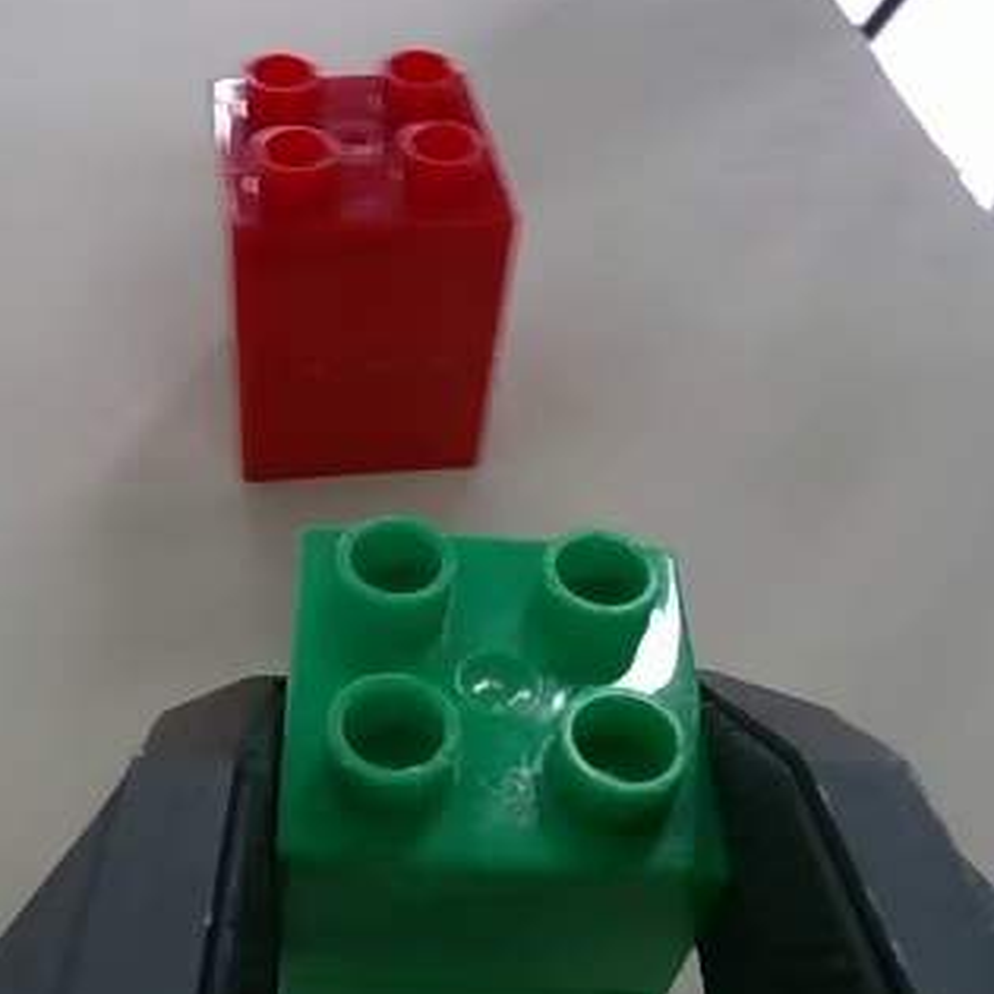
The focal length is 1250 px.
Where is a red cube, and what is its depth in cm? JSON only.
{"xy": [367, 200], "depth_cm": 14.1}
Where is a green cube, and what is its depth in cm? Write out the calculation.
Pixel: (500, 831)
Edge pixels: (286, 763), (708, 789)
Apparent span = sqrt((708 - 286)**2 + (789 - 763)**2) = 423 px
True span ~ 2.8 cm
Distance = focal length * true span / apparent span = 1250 * 2.8 / 423 = 8.3 cm
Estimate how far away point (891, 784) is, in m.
0.074
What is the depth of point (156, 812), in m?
0.073
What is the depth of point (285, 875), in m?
0.080
